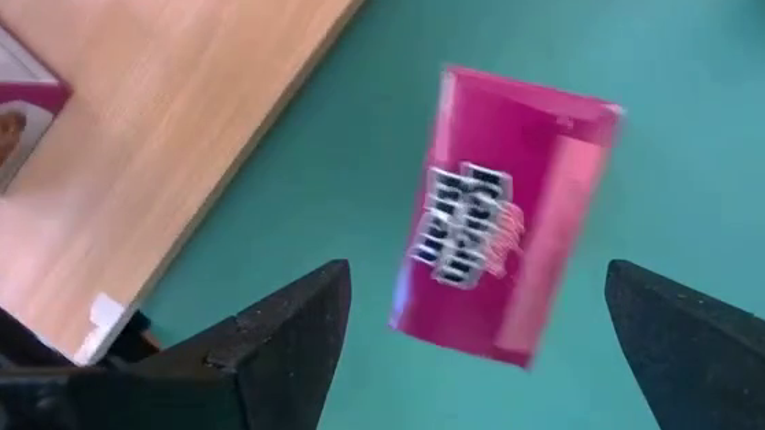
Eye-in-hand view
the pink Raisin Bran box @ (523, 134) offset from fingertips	right by 0.8 centimetres / up by 3.5 centimetres / forward by 0.2 centimetres
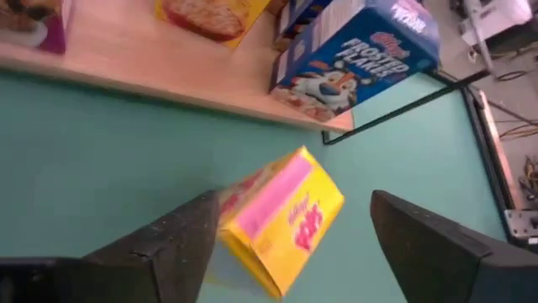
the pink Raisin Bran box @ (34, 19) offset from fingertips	left by 13.7 centimetres / up by 7.3 centimetres / forward by 6.3 centimetres
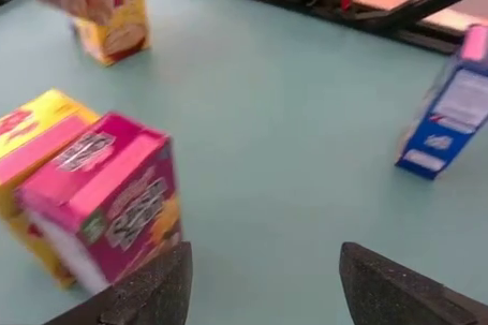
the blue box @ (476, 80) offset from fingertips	right by 17.4 centimetres / up by 4.9 centimetres / forward by 18.2 centimetres
